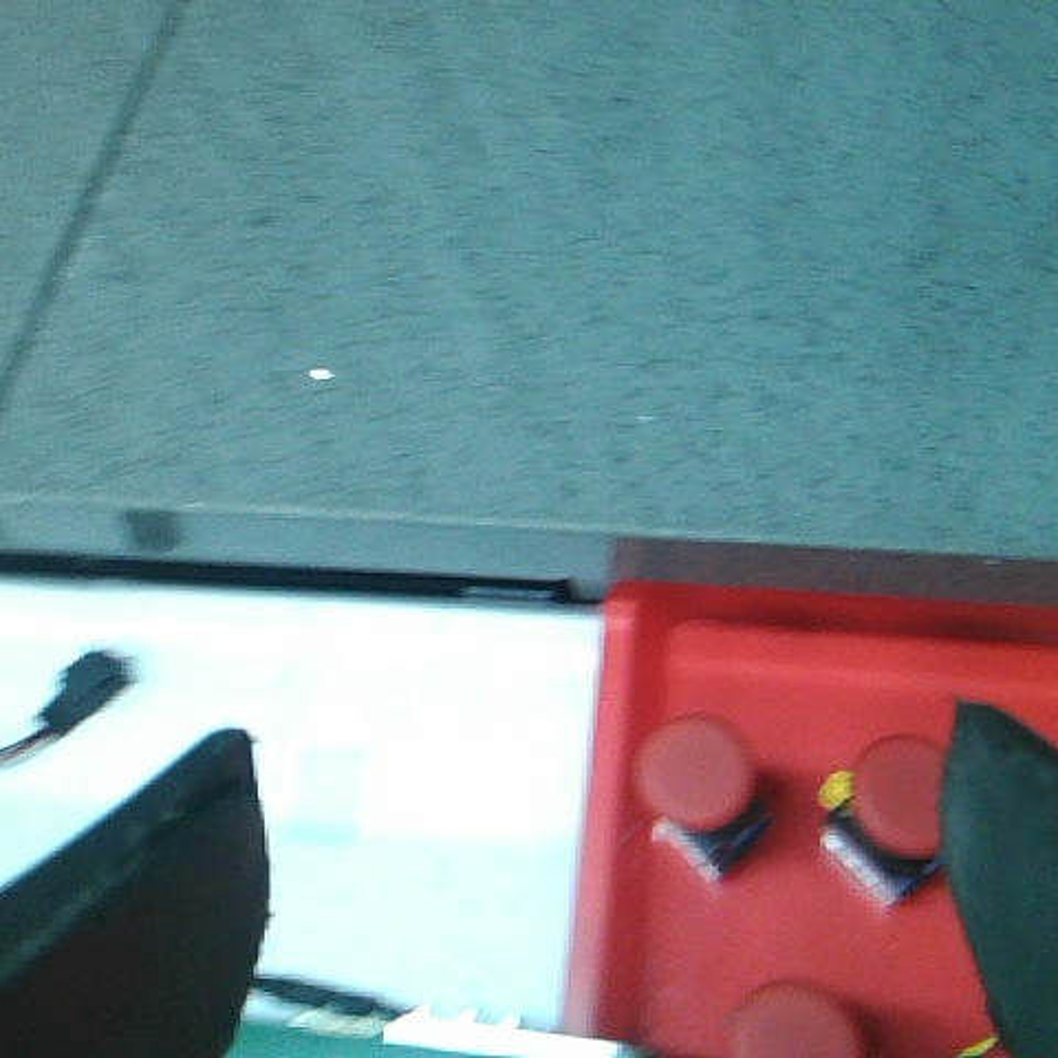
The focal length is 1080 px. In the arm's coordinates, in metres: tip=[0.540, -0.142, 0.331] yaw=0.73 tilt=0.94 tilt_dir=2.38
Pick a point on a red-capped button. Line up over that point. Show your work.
Red-capped button: pixel (787, 1019)
Where the gripper would land: (712, 1048)
Gap right in the picture ≈ 0.021 m
Gap up in the picture ≈ 0.009 m
Picture right, in the arm's axes = (cos(yaw), sin(yaw)) = (cos(0.73), sin(0.73)) = (0.745, 0.667)
Picture up, in the arm's axes = (-sin(yaw), cos(yaw)) = (-0.667, 0.745)
Move = gap right × picture right + gap up × picture up = 0.021 × (0.745, 0.667) + 0.009 × (-0.667, 0.745) = (0.010, 0.021) m
New position = tip + move = (0.540, -0.142) + (0.010, 0.021) = (0.550, -0.121) m
Length of the move = √(0.010² + 0.021²) = 0.023 m
Already lined up (within 0.02 m)? 0.023 ≥ 0.02, so no
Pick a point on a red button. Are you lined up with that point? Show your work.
Red button: pixel (695, 770)
Where the gripper would land: (712, 1048)
Gap right in the picture ≈ 0.000 m
Gap up in the picture ≈ 0.081 m
Picture right, in the arm's axes = (cos(yaw), sin(yaw)) = (cos(0.73), sin(0.73)) = (0.745, 0.667)
Picture up, in the arm's axes = (-sin(yaw), cos(yaw)) = (-0.667, 0.745)
Move = gap right × picture right + gap up × picture up = 0.000 × (0.745, 0.667) + 0.081 × (-0.667, 0.745) = (-0.054, 0.060) m
New position = tip + move = (0.540, -0.142) + (-0.054, 0.060) = (0.486, -0.082) m
Length of the move = √((-0.054)² + 0.060²) = 0.081 m
Lined up (within 0.02 m)? 0.081 ≥ 0.02, so no
